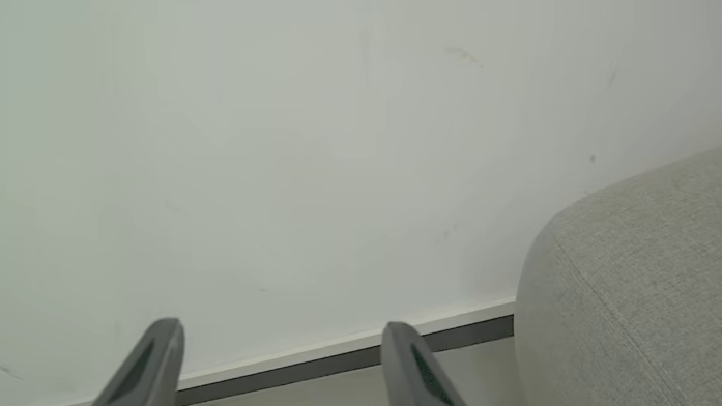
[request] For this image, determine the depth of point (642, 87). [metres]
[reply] 0.688m
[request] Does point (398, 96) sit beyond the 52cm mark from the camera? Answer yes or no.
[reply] yes
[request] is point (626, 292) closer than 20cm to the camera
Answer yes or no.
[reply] no
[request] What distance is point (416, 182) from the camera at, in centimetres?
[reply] 72.6cm
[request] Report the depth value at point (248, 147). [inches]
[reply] 27.5in
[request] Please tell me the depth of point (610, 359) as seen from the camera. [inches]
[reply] 13.2in
